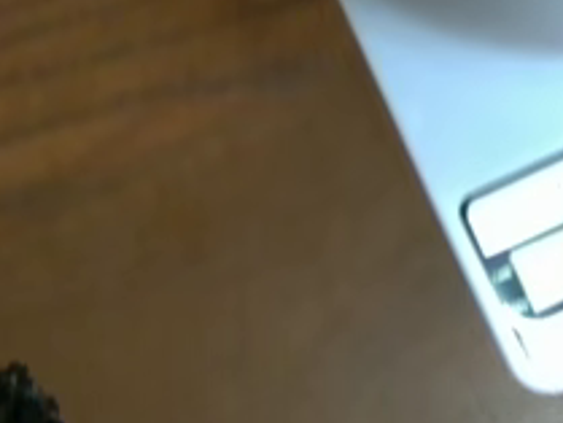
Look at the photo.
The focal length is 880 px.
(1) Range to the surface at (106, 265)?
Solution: around 11.1 in
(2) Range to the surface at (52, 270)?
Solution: around 11.3 in
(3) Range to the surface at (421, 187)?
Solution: around 10.2 in
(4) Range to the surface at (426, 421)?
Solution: around 10.4 in
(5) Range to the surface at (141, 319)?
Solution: around 11.1 in
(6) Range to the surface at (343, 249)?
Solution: around 10.5 in
